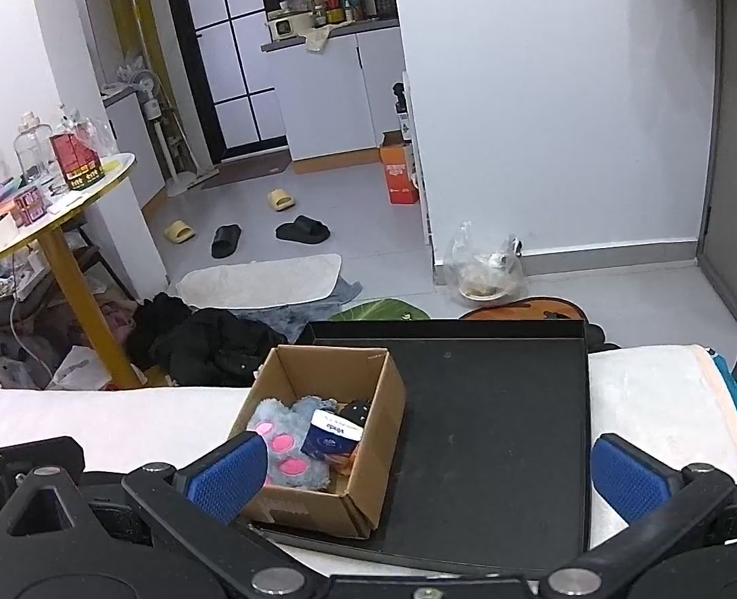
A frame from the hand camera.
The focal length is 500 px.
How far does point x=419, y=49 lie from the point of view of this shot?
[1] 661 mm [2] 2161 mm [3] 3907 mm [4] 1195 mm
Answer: [4] 1195 mm
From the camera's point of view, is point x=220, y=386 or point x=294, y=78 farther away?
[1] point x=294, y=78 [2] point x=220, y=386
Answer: [1] point x=294, y=78
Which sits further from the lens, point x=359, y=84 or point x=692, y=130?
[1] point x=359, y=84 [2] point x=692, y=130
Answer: [1] point x=359, y=84
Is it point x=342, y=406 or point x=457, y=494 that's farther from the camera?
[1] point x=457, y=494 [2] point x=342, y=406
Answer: [2] point x=342, y=406
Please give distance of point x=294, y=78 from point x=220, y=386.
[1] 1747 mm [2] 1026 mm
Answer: [1] 1747 mm
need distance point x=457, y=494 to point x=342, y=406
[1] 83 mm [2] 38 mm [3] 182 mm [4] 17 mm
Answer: [3] 182 mm
